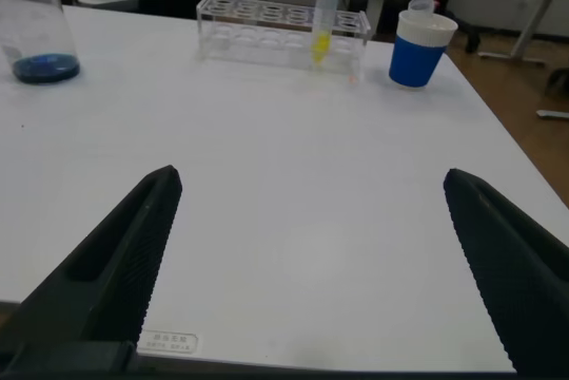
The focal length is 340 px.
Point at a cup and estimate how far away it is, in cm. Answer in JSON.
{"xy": [424, 31], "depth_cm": 43.4}
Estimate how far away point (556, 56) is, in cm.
291.6
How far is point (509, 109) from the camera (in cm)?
210.0
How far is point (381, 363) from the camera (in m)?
0.212
